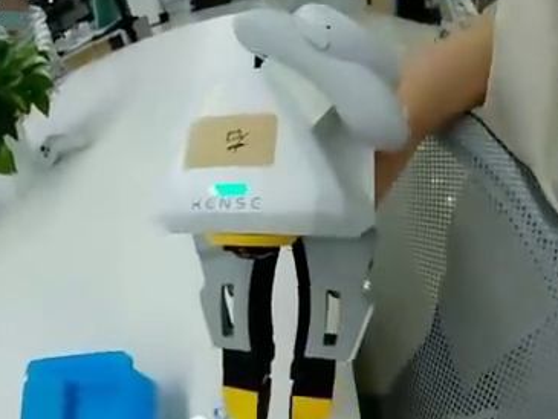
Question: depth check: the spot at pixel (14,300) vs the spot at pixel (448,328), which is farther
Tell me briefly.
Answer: Looks like the spot at pixel (14,300).

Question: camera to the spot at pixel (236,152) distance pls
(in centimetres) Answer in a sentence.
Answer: The depth is 8 cm.

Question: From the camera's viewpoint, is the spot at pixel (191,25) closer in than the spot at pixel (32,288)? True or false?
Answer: false

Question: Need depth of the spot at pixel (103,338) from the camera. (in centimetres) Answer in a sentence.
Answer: It's 27 cm away.

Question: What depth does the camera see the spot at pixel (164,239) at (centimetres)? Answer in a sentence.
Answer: That's 35 cm.

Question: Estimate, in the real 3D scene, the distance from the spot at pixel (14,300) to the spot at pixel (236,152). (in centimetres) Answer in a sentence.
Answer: That's roughly 45 cm.

